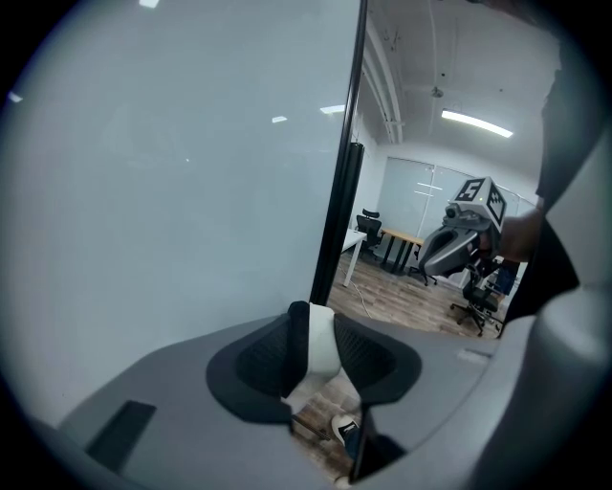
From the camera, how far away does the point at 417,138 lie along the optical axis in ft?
7.708

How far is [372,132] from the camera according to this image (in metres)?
2.444

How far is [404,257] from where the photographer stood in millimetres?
2705

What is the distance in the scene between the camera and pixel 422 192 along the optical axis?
101.68 inches

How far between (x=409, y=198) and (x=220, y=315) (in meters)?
3.711

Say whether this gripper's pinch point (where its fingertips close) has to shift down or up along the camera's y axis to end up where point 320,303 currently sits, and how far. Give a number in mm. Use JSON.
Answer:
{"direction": "down", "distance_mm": 37}

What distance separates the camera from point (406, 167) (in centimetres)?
265.2

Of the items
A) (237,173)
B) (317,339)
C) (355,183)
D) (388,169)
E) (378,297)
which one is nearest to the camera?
(237,173)

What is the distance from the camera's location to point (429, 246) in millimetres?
211

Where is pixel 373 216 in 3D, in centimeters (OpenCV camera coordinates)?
(131.4, -54.7, 269.4)

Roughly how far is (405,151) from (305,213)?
3.936m

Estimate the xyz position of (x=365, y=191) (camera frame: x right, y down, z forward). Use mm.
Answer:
(1267, -1136, 2902)

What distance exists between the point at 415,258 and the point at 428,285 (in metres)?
0.696

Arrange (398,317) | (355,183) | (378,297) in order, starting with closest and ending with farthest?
(355,183), (398,317), (378,297)

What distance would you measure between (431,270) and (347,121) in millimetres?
231

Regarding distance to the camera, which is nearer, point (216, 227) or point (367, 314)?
point (216, 227)

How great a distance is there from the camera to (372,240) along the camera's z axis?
291.4 cm

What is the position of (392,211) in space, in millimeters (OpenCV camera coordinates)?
(1961, -765, 2999)

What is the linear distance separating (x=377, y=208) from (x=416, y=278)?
71.09 inches

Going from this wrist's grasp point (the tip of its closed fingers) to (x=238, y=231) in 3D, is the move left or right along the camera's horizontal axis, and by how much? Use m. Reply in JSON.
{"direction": "left", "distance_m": 0.045}

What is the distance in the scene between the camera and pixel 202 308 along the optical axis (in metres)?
0.065

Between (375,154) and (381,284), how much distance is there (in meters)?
2.854

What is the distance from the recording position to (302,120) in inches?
3.11

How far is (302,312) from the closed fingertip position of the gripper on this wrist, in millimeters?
13

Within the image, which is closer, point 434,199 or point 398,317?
point 398,317

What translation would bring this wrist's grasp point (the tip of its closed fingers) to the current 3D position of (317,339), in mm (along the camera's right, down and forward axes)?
(0, 16, -16)

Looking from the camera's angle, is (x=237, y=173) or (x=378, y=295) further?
(x=378, y=295)
